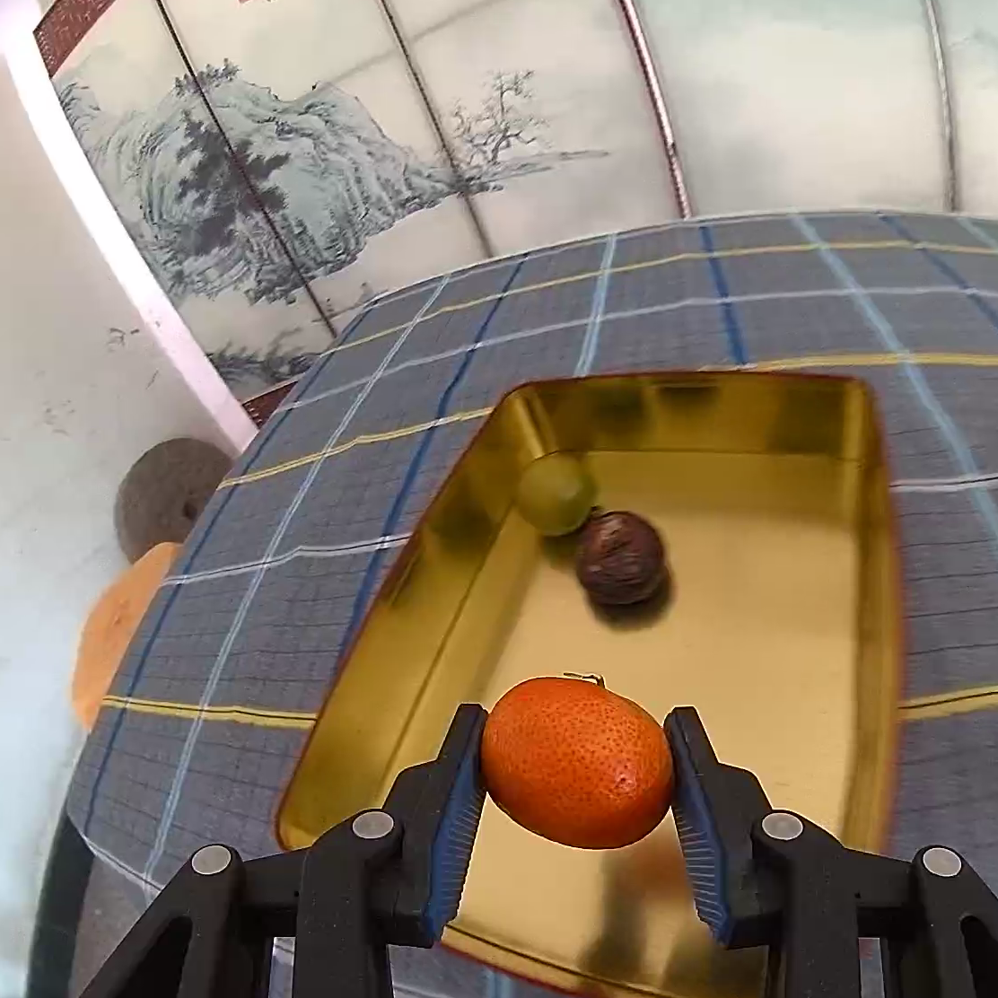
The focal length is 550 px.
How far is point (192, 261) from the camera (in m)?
1.067
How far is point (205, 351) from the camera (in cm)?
133.1
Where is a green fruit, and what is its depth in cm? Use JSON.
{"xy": [558, 492], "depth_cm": 23.9}
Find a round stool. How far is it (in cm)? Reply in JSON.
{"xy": [170, 499], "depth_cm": 127.2}
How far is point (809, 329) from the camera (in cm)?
31.9
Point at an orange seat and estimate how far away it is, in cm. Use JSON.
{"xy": [114, 623], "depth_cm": 67.5}
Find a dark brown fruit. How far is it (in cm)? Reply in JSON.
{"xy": [621, 557], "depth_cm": 21.4}
